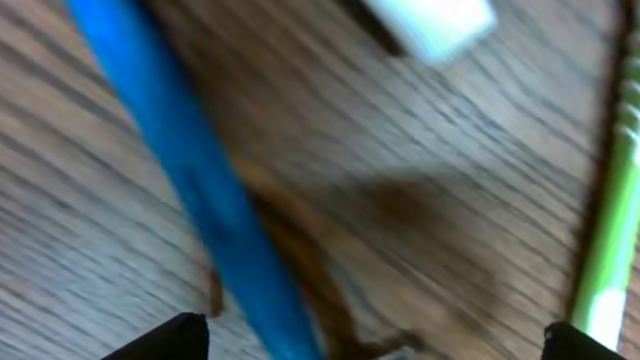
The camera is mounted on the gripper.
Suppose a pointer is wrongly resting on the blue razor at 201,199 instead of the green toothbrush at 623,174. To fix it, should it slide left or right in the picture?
right
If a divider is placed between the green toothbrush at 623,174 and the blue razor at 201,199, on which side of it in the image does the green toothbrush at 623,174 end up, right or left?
right
